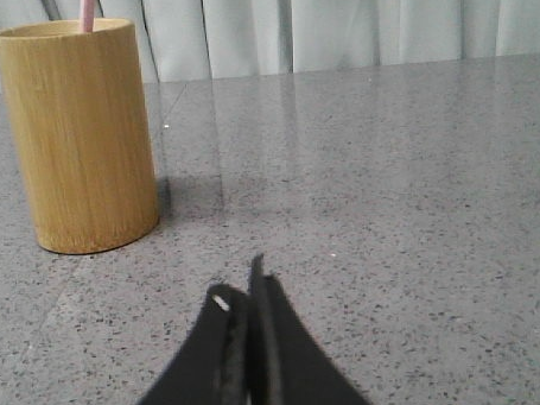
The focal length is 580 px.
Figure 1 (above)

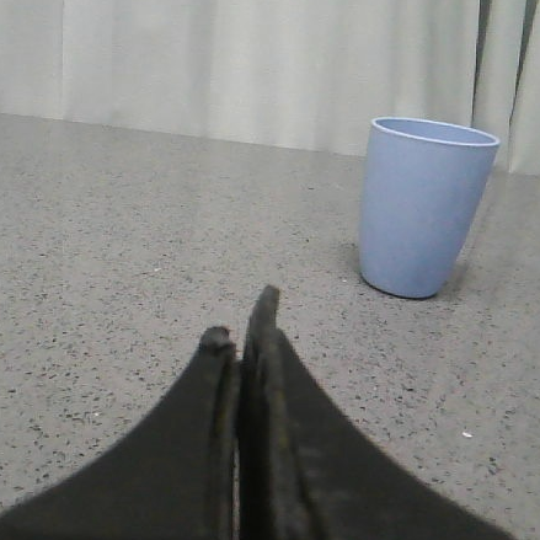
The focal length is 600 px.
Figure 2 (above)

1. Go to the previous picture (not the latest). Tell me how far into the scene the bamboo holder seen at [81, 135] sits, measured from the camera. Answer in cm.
about 32.7cm
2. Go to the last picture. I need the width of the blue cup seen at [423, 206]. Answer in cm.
about 6.9cm
